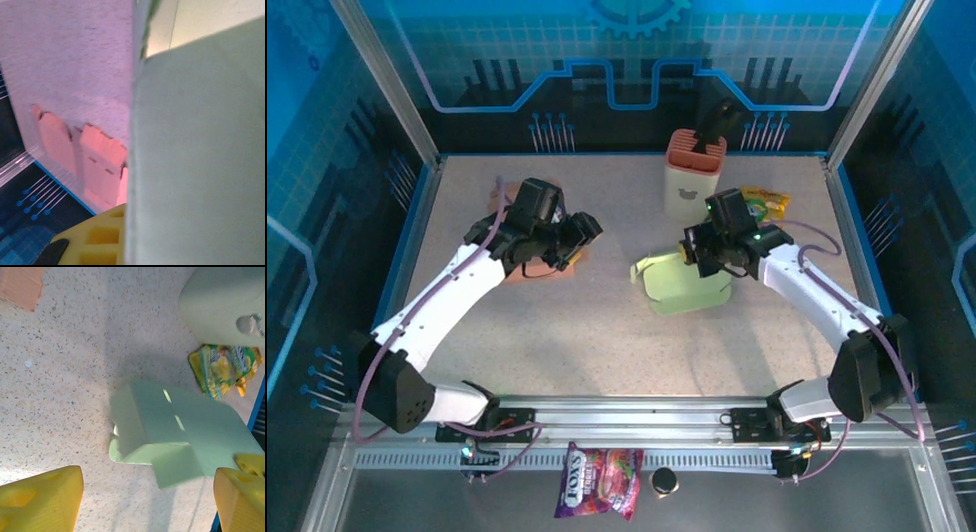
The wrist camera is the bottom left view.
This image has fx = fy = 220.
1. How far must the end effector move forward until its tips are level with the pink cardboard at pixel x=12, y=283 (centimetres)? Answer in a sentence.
Along the tool axis, the pink cardboard at pixel x=12, y=283 sits beyond the tool tip by 16.5 cm.
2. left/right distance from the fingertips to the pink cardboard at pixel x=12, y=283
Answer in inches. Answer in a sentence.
To line the gripper up with the pink cardboard at pixel x=12, y=283, it needs to move 5.3 in left.
